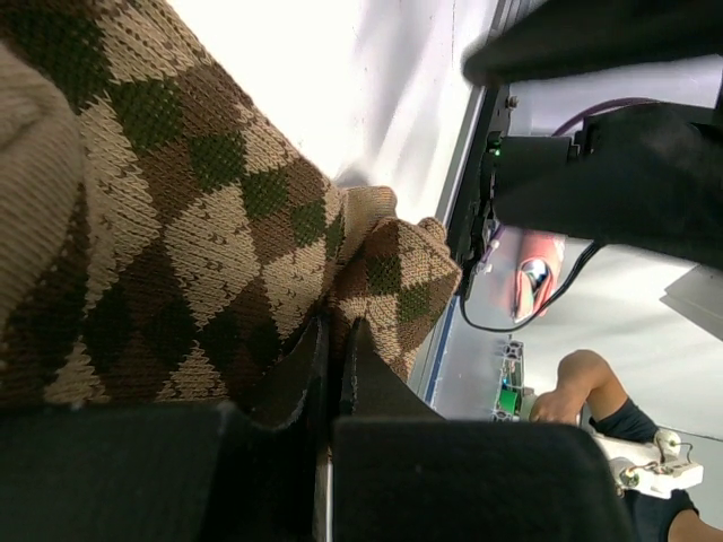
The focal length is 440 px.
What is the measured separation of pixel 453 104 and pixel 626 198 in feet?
0.461

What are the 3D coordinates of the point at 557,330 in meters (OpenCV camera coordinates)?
(0.532, 0.152, 1.185)

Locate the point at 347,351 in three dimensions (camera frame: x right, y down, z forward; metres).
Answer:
(-0.003, 0.019, 0.111)

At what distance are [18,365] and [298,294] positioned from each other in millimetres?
68

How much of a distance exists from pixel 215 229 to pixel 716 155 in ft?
0.538

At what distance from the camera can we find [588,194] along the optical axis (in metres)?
0.158

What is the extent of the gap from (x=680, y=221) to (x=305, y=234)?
0.119m

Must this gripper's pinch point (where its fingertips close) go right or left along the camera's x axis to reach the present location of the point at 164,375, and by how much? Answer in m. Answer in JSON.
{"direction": "left", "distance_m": 0.033}

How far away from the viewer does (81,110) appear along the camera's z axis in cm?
6.7

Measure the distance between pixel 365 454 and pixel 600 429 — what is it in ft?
2.670

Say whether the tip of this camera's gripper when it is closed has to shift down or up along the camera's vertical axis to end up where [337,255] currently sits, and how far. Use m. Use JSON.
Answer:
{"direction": "up", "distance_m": 0.023}

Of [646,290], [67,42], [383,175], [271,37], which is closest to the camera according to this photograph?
[67,42]

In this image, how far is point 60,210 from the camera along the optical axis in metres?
0.062

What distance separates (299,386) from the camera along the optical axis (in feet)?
0.284

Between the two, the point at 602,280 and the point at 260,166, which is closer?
the point at 260,166

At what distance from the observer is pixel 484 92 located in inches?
13.02

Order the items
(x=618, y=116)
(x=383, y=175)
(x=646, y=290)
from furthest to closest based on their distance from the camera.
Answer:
1. (x=646, y=290)
2. (x=618, y=116)
3. (x=383, y=175)

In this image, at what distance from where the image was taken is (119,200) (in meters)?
0.074

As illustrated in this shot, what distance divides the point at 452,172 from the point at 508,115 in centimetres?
14.4

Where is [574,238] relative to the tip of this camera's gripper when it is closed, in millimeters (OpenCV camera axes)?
(83, -30, 8)

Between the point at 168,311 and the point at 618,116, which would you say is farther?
the point at 618,116

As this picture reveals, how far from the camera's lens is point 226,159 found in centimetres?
9.1

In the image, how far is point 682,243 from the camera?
139 mm

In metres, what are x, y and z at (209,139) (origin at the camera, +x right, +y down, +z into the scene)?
(-0.029, -0.026, 0.086)

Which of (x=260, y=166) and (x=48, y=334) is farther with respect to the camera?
(x=260, y=166)

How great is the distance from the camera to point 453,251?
293 mm

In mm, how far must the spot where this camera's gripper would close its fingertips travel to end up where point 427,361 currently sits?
155
